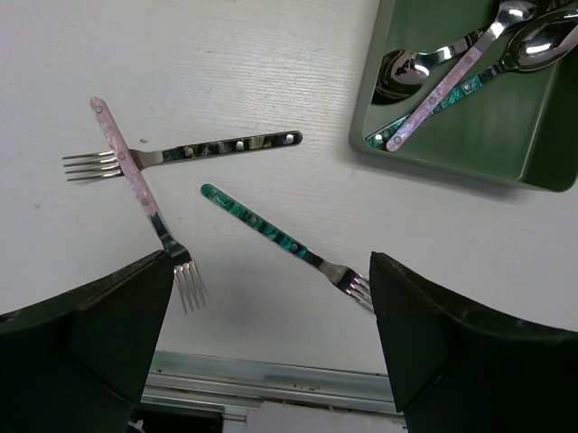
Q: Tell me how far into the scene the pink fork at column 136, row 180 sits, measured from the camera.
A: 32.9cm.
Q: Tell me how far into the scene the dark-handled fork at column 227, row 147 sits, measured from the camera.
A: 32.5cm.
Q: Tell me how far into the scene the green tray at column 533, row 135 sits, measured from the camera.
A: 33.8cm.
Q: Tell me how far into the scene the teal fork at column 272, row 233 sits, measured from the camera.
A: 33.9cm.
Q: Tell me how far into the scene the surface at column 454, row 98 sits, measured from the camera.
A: 32.3cm.
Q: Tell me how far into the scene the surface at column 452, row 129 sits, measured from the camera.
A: 33.5cm.
